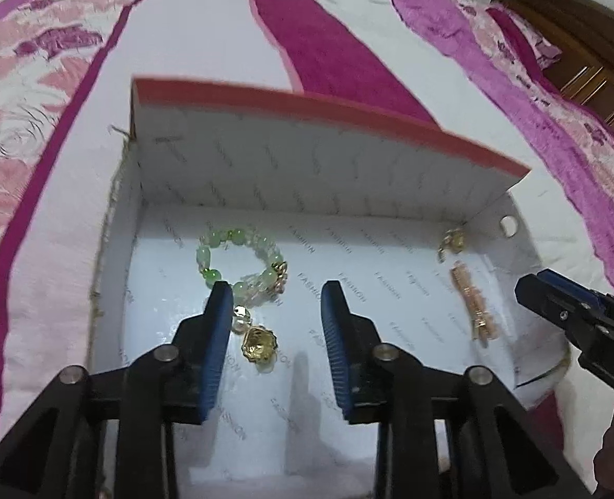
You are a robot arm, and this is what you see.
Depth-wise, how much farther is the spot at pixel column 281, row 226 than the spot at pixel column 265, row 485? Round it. About 0.08 m
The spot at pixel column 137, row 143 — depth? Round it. About 0.14 m
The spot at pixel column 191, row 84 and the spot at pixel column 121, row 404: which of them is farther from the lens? The spot at pixel column 191, row 84
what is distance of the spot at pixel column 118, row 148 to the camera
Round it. About 0.18 m
